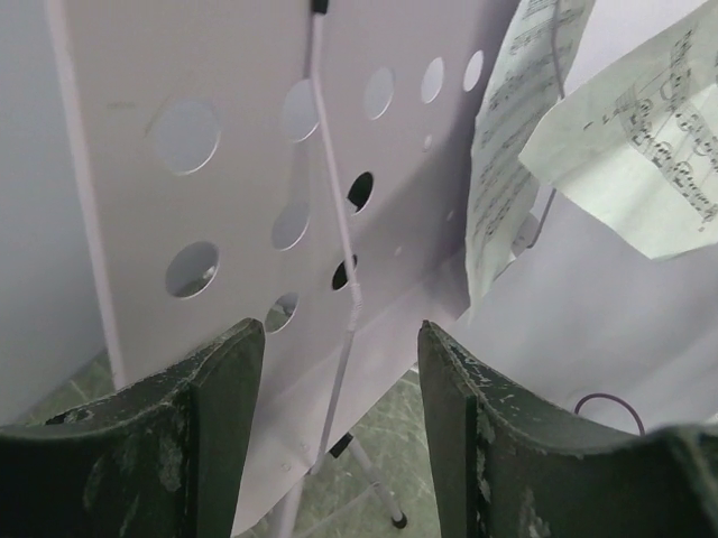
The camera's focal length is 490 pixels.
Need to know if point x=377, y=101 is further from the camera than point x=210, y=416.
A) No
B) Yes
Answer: B
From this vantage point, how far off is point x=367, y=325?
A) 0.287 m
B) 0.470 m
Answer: A
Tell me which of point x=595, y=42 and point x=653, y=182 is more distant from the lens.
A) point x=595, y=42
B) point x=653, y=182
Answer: A
